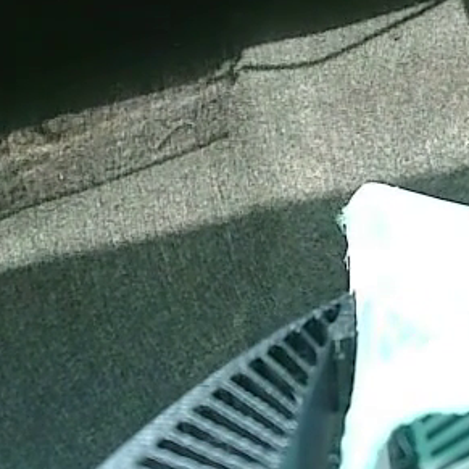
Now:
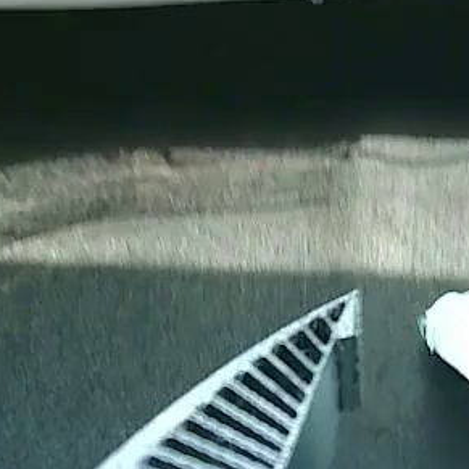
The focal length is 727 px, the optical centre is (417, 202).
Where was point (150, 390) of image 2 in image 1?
[104, 389]
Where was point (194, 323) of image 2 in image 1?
[127, 307]
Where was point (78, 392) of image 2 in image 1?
[32, 410]
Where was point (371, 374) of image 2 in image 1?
hidden
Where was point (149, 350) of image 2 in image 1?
[89, 348]
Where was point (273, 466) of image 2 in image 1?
on the gripper
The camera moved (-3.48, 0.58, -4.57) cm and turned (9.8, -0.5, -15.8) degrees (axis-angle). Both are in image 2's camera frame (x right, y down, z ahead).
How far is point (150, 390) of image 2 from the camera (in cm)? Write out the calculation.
Match in image 1: (104, 389)
Lens distortion: small
Corrected for the turn = (104, 389) rotated by (-9.8, 0.5, 15.8) degrees = (38, 428)
Disparity in x = 38 − 150 = -112 px
Pixels from centre = 38 − 417 = -379 px
Depth = (focal length × move right − pixels from centre × move ahead) / disparity = (727 × (-3.48) − (-379) × (-4.57)) / (-112) = (-2529.96 − 1732.03) / (-112) = -4261.99 / (-112) = 38.1 cm
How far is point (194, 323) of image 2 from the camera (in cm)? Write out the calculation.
Match in image 1: (127, 307)
Lens distortion: small
Corrected for the turn = (127, 307) rotated by (-9.8, 0.5, 15.8) degrees = (90, 350)
Disparity in x = 90 − 194 = -104 px
Pixels from centre = 90 − 417 = -327 px
Depth = (focal length × move right − pixels from centre × move ahead) / disparity = (727 × (-3.48) − (-327) × (-4.57)) / (-104) = (-2529.96 − 1494.39) / (-104) = -4024.35 / (-104) = 38.7 cm
